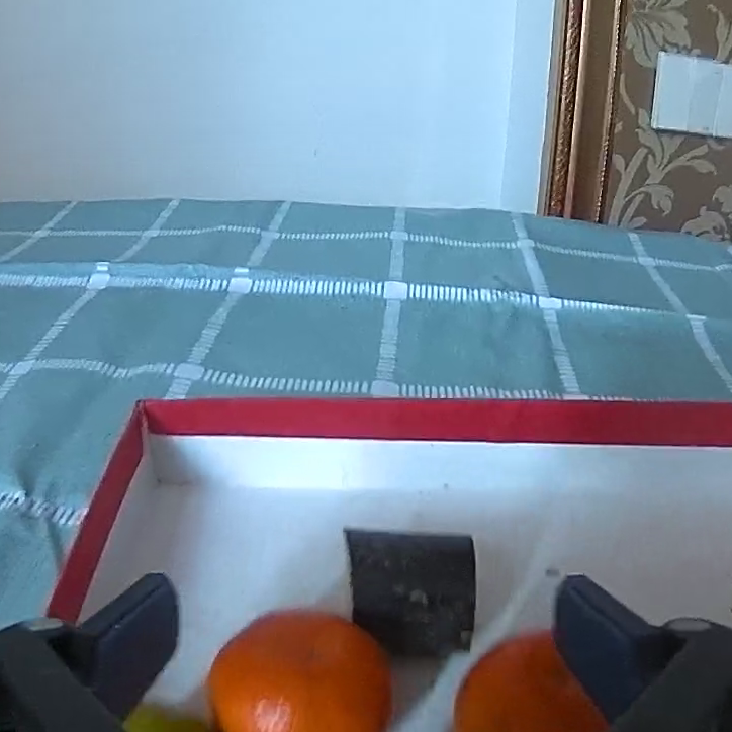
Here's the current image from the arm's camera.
<question>Toward the dark stubby chunk seen at 413,590 in the image: is the shallow red tray seen at 491,422 moved up or down? Return JSON.</question>
<answer>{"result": "down"}</answer>
<question>Does the width of the dark stubby chunk seen at 413,590 exceed 20 millimeters? Return JSON.</question>
<answer>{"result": true}</answer>
